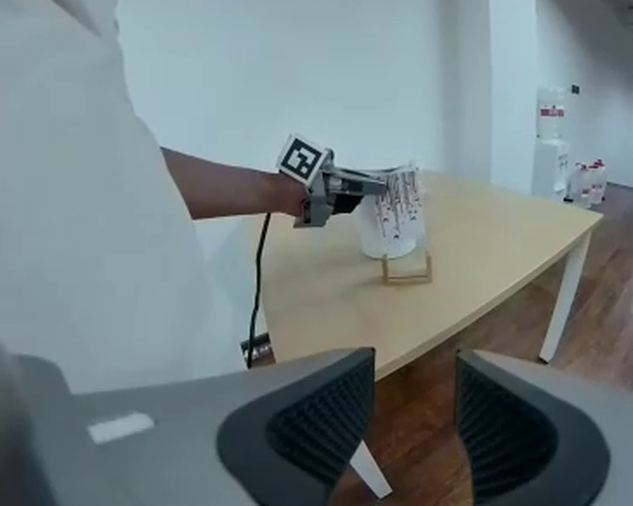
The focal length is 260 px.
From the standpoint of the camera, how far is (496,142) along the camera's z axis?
1.10m

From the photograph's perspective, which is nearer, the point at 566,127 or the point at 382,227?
the point at 382,227

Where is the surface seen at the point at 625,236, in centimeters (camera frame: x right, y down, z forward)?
(245.2, -6.1, 116.2)

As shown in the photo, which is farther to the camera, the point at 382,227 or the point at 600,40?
the point at 600,40

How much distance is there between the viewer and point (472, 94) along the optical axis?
1084 millimetres

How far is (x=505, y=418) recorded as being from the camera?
0.205 feet

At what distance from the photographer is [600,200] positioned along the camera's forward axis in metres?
1.62

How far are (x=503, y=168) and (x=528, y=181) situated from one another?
30.5cm

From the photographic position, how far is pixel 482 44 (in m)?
0.90

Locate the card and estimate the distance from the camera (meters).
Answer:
(399, 200), 0.450 meters

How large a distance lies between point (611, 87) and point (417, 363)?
3.71 metres

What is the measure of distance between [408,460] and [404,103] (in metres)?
1.55

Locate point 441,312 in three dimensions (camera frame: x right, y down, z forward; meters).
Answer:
(0.212, 0.111, 0.423)

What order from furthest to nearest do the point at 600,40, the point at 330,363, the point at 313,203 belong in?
the point at 600,40 > the point at 313,203 > the point at 330,363

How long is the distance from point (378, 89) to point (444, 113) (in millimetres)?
428

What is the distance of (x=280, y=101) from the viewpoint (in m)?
1.02

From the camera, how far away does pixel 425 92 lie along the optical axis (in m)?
1.13

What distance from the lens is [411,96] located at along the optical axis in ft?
3.68

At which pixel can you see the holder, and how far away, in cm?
(406,271), 53.0 cm
